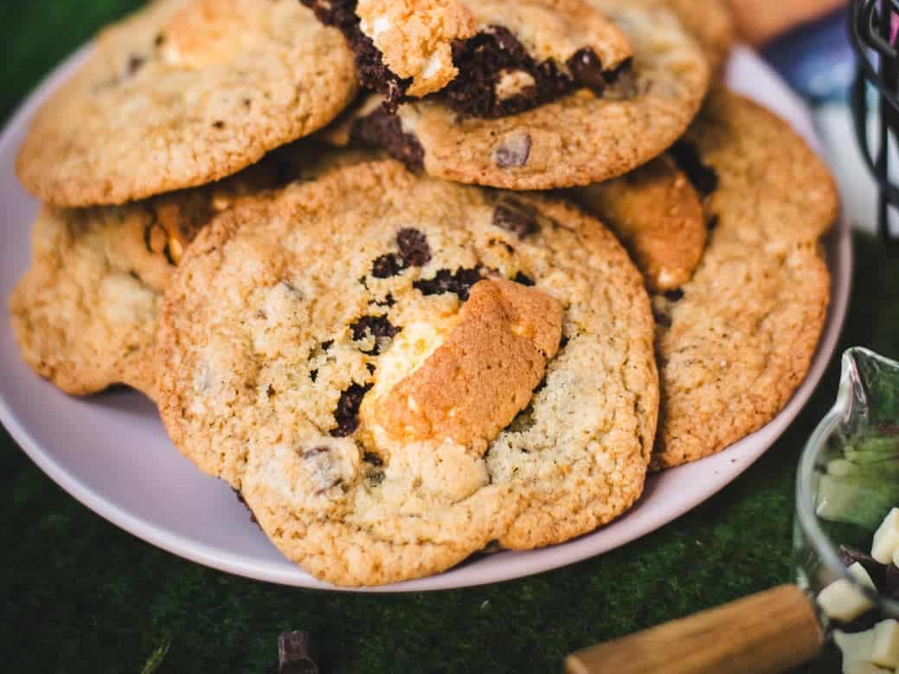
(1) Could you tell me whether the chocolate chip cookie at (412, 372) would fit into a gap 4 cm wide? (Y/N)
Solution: N
